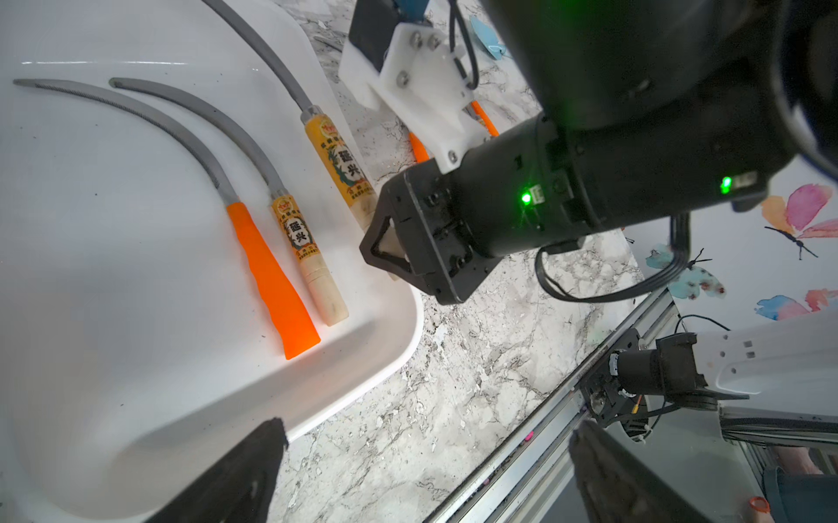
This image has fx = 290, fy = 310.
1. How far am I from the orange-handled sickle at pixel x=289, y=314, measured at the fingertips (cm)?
~20.3 centimetres.
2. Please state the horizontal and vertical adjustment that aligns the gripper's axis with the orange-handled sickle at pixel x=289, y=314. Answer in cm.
11.7 centimetres to the left and 6.7 centimetres down.
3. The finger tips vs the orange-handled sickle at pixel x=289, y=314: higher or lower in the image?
Lower.
